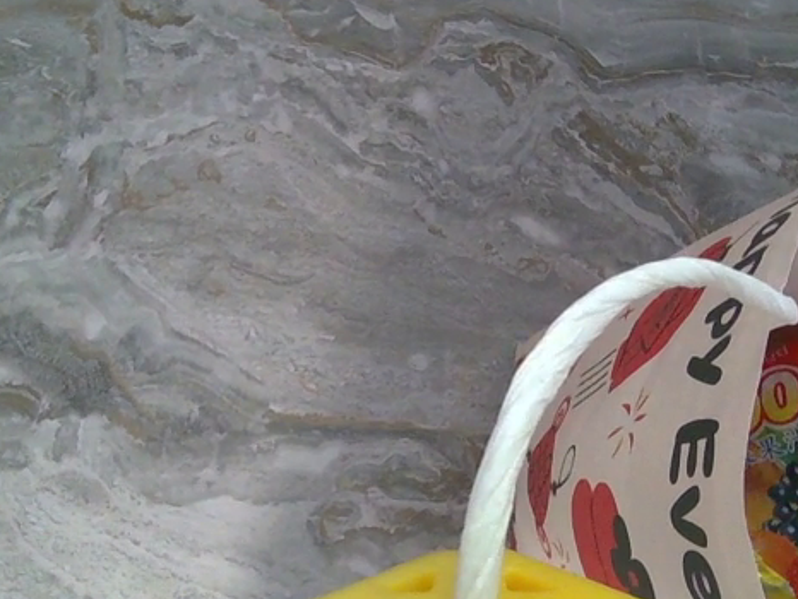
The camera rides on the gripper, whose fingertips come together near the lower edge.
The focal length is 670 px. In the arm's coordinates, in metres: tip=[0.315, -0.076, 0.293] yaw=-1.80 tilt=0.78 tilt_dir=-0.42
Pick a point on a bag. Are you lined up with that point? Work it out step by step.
Bag: at (631, 483)
Where the gripper would land if lowered vertically: (366, 560)
Error right in the image ≈ 0.044 m
Error up in the image ≈ 0.018 m
Image right, in the arm's axes = (cos(yaw), sin(yaw)) = (cos(-1.80), sin(-1.80)) = (-0.227, -0.974)
Image up, in the arm's axes = (-sin(yaw), cos(yaw)) = (0.974, -0.227)
Move = error right × image right + error up × image up = 0.044 × (-0.227, -0.974) + 0.018 × (0.974, -0.227) = (0.008, -0.047) m
Goal = tip + move = (0.315, -0.076) + (0.008, -0.047) = (0.323, -0.123) m
Distance to move = √(0.008² + (-0.047)²) = 0.048 m
Lined up (within 0.02 m)? 0.048 ≥ 0.02, so no
